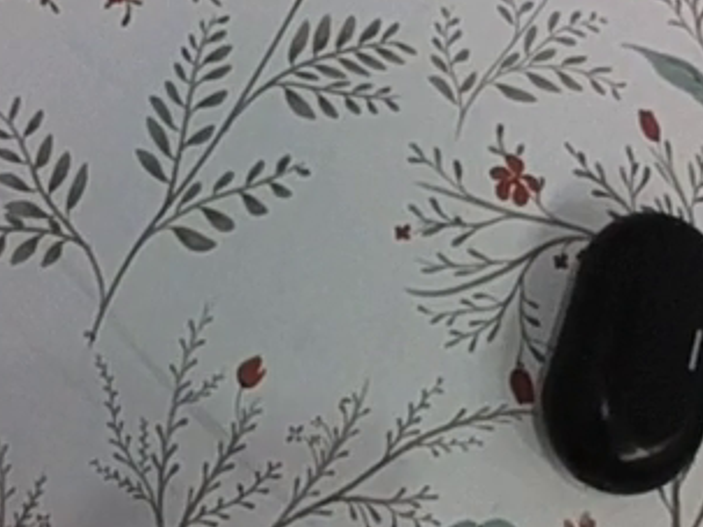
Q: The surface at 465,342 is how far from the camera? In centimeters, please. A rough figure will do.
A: Around 18 cm
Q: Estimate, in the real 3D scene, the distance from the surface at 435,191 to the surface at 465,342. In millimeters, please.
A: Around 37 mm
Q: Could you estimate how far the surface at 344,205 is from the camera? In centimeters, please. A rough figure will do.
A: Around 18 cm
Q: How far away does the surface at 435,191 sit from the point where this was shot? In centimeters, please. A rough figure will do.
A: Around 19 cm
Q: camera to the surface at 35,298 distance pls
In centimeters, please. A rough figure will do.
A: Around 16 cm
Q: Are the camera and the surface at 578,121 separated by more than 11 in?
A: No
